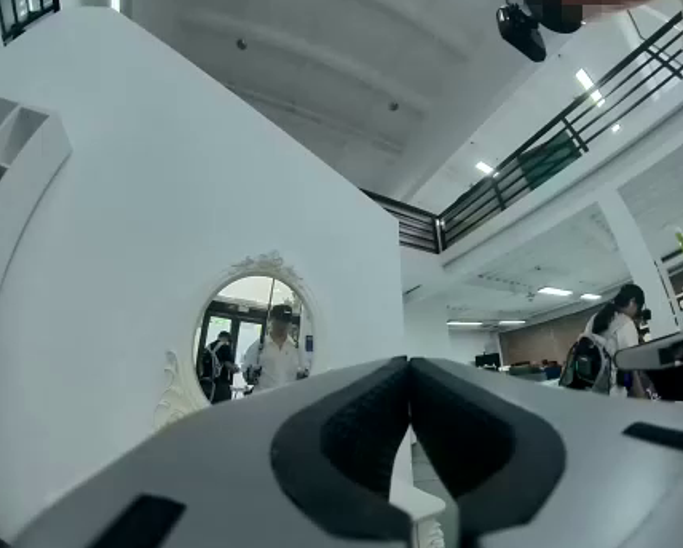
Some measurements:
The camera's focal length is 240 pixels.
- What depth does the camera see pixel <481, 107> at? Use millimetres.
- 3298 millimetres
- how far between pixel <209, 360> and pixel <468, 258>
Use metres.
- 3.200 metres
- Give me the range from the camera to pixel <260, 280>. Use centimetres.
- 107.7 centimetres
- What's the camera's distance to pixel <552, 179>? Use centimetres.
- 182.1 centimetres
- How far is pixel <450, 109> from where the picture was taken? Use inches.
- 140.2 inches
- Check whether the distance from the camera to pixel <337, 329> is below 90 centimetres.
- No
